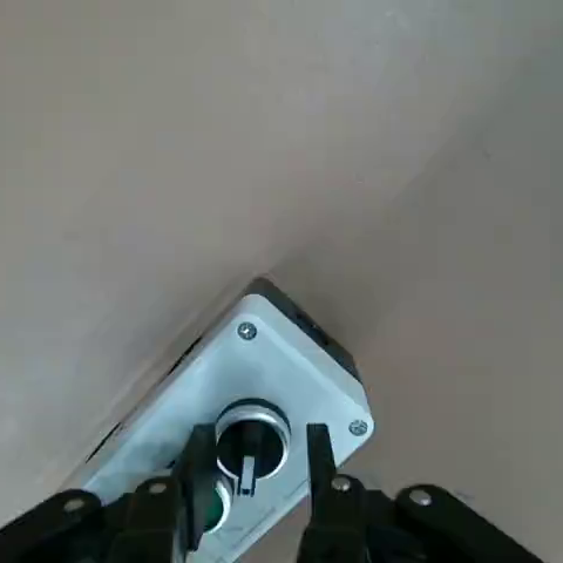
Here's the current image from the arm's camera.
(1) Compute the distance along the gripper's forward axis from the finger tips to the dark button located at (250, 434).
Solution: 0.6cm.
